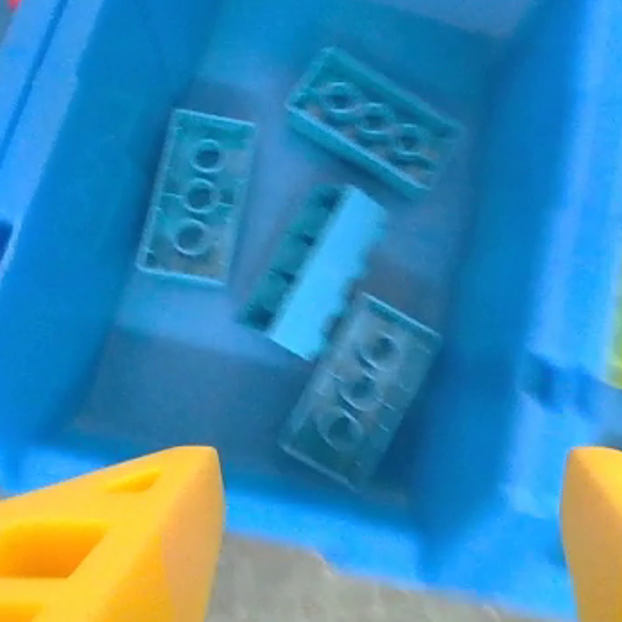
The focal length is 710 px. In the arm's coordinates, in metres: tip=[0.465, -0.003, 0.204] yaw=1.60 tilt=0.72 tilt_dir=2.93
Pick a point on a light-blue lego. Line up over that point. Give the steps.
Light-blue lego: pixel (368, 377)
Going straight down, the gripper lands at: (304, 425)
Gap right in the picture: about 0.024 m
Gap up in the picture: about 0.017 m
Picture right, in the arm's axes = (cos(yaw), sin(yaw)) = (cos(1.60), sin(1.60)) = (-0.029, 1.000)
Picture up, in the arm's axes = (-sin(yaw), cos(yaw)) = (-1.000, -0.029)
Move = gap right * picture right + gap up * picture up = 0.024 * (-0.029, 1.000) + 0.017 * (-1.000, -0.029) = (-0.018, 0.024) m
Goal = tip + move = (0.465, -0.003) + (-0.018, 0.024) = (0.447, 0.021) m
Length of the move = sqrt((-0.018)^2 + 0.024^2) = 0.030 m
Lined up to begin with (within 0.02 m)? 0.030 >= 0.02, so no
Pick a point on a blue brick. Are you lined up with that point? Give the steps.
Blue brick: pixel (205, 167)
Going straight down, the gripper lands at: (304, 425)
Gap right in the picture: about -0.039 m
Gap up in the picture: about 0.096 m
Picture right, in the arm's axes = (cos(yaw), sin(yaw)) = (cos(1.60), sin(1.60)) = (-0.029, 1.000)
Picture up, in the arm's axes = (-sin(yaw), cos(yaw)) = (-1.000, -0.029)
Move = gap right * picture right + gap up * picture up = -0.039 * (-0.029, 1.000) + 0.096 * (-1.000, -0.029) = (-0.095, -0.042) m
Goal = tip + move = (0.465, -0.003) + (-0.095, -0.042) = (0.370, -0.045) m
Length of the move = sqrt((-0.095)^2 + (-0.042)^2) = 0.104 m
Lined up (within 0.02 m)? 0.104 >= 0.02, so no
